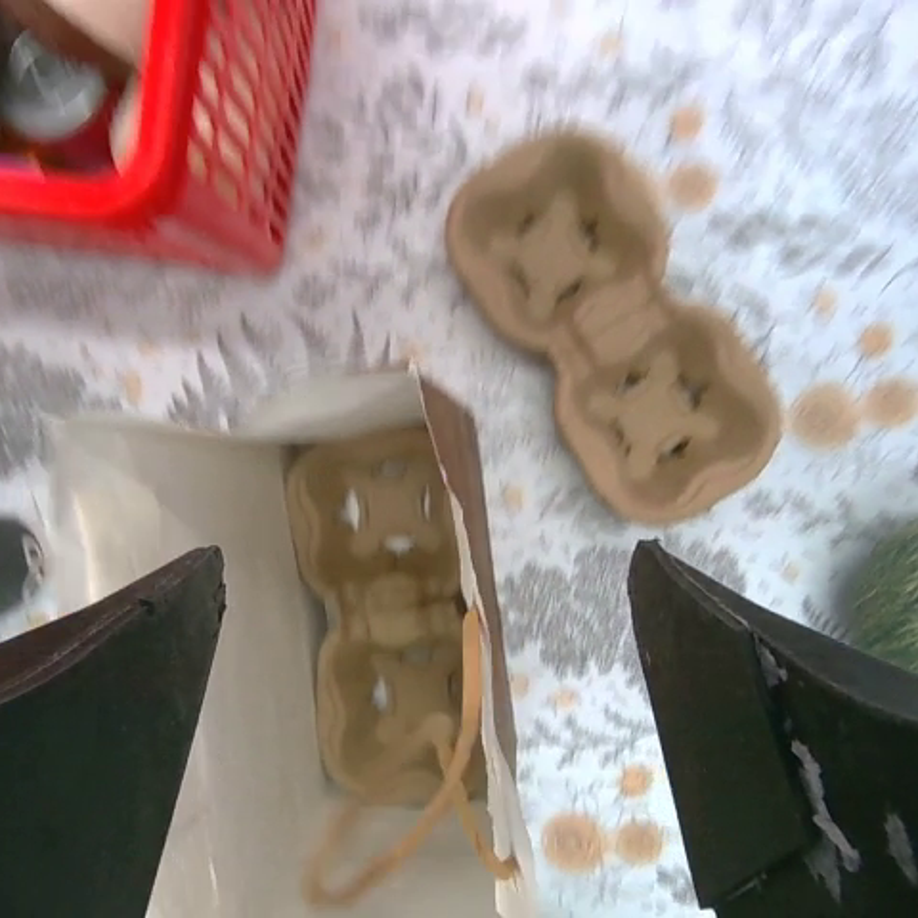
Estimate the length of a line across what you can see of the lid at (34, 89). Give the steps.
Real span ≈ 4.7 cm
Edge pixels: (3, 73), (91, 119)
Apparent span = sqrt((91 - 3)^2 + (119 - 73)^2) = 99 px
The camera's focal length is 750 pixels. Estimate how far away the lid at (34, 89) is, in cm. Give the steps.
Depth = focal length * real span / apparent span = 750 * 4.7 / 99 = 35.6 cm
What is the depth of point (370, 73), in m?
0.469
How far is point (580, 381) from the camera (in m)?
0.405
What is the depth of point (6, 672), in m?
0.084
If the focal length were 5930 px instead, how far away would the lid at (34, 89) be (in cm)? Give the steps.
Depth = focal length * real span / apparent span = 5930 * 4.7 / 99 = 281.5 cm
